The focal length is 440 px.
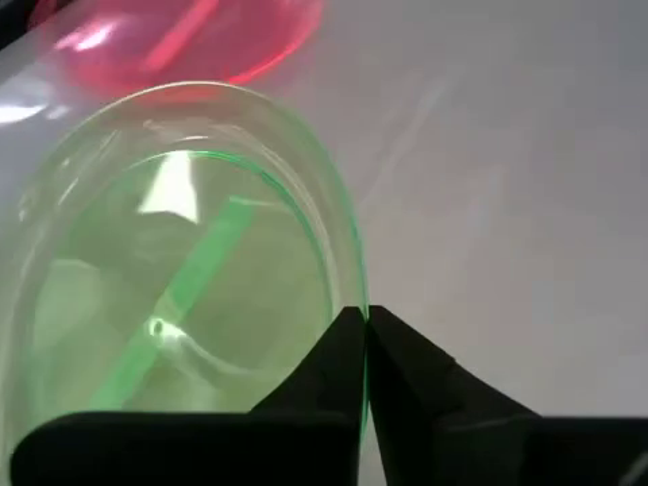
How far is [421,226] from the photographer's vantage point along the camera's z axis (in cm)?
19.8

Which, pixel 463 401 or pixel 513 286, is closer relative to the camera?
pixel 463 401

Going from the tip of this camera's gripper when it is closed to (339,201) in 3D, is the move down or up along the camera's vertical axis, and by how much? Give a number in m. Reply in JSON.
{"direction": "up", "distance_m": 0.039}

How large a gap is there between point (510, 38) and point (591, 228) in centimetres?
13.3

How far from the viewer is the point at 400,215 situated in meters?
0.201

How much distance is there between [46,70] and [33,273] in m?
0.139

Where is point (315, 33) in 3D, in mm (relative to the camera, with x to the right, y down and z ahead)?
(-5, -127, 265)

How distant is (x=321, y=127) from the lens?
227 mm

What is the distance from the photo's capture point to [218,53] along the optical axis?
9.99 inches

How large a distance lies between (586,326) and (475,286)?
0.149 feet

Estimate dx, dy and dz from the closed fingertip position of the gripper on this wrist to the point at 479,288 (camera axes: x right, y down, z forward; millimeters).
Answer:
(56, -1, 74)

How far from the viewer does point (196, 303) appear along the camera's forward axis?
172 millimetres

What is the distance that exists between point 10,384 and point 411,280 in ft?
0.524

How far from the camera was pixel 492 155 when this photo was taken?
0.715 ft

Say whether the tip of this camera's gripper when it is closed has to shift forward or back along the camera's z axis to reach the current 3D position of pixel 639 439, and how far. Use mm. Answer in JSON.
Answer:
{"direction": "back", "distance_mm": 74}

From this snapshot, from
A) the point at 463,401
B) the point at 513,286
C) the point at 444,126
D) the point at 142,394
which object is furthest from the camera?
the point at 444,126

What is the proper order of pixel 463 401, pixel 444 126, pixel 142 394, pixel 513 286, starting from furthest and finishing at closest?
1. pixel 444 126
2. pixel 513 286
3. pixel 142 394
4. pixel 463 401

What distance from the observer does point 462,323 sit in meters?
0.176

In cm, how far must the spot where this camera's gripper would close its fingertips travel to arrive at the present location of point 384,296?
7.4

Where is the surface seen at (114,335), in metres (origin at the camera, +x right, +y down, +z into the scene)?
(-0.080, 0.035, 0.165)

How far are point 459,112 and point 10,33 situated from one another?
0.267m

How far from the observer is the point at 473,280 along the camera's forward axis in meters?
0.185

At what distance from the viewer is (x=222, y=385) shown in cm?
15.8

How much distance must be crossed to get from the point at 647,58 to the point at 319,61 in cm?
19.0

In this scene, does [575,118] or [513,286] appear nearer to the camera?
[513,286]

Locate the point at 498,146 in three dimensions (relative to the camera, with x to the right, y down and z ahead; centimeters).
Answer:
(8.8, -4.9, 22.1)

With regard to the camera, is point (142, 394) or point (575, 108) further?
point (575, 108)
